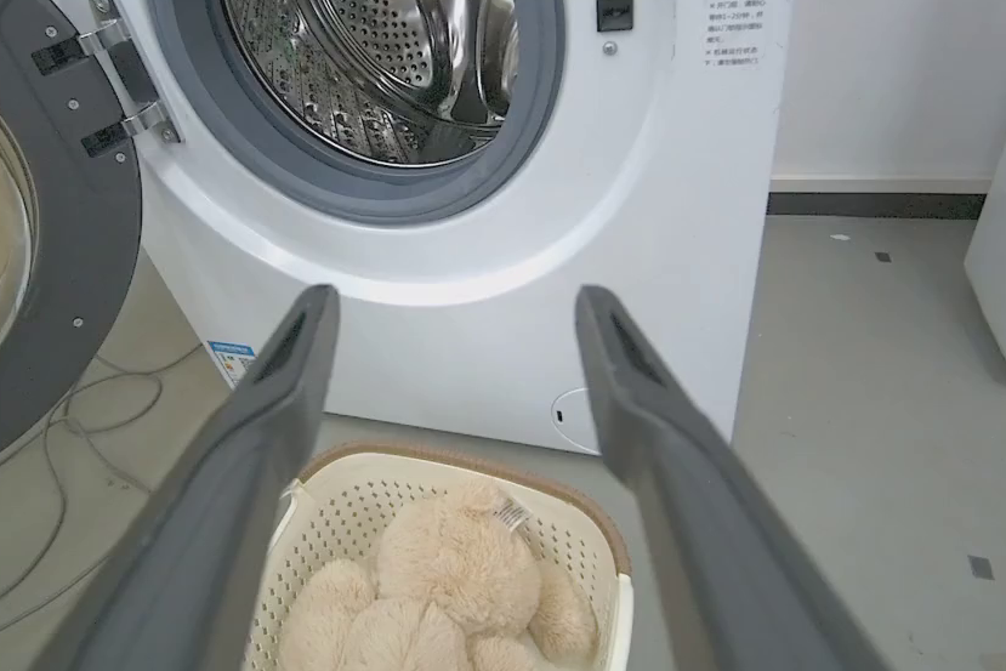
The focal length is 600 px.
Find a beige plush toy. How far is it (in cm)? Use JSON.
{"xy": [402, 642], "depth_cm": 43.7}
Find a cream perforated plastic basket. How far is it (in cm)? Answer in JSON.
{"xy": [364, 478], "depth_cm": 56.9}
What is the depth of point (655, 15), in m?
0.365
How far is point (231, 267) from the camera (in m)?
0.636
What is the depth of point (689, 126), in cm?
38.3
